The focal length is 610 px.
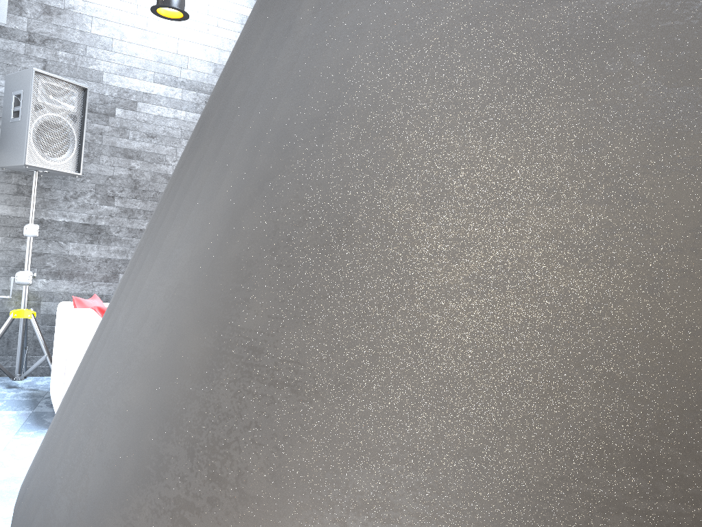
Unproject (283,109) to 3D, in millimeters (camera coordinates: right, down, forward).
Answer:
(-31, -70, 280)

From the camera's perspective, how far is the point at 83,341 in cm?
354

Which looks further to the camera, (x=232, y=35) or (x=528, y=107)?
(x=232, y=35)

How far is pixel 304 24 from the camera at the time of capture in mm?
304

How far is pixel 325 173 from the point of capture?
9.3 inches

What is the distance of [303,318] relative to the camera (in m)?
0.21

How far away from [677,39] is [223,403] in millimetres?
185

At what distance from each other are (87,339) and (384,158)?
3.70m

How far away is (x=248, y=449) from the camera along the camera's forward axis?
0.20 metres

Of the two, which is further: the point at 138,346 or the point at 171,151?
the point at 171,151

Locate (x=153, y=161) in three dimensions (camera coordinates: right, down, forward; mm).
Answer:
(-1720, -877, 5305)

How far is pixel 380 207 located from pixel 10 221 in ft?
17.5

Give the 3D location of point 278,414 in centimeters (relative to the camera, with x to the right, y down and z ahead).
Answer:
(-2, 5, 20)

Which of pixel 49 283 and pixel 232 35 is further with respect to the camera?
pixel 232 35

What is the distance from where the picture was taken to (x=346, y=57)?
0.26 m

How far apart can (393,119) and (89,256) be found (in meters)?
5.33

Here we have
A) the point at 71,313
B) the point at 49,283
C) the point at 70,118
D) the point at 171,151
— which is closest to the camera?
the point at 71,313

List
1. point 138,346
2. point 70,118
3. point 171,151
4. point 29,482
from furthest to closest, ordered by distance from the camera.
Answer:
point 171,151 > point 70,118 > point 29,482 > point 138,346

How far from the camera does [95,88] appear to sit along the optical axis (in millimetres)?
5057

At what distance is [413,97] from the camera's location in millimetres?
221

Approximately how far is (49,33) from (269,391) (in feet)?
18.3

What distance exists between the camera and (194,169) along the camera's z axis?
34 cm

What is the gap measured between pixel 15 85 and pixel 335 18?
4.87m
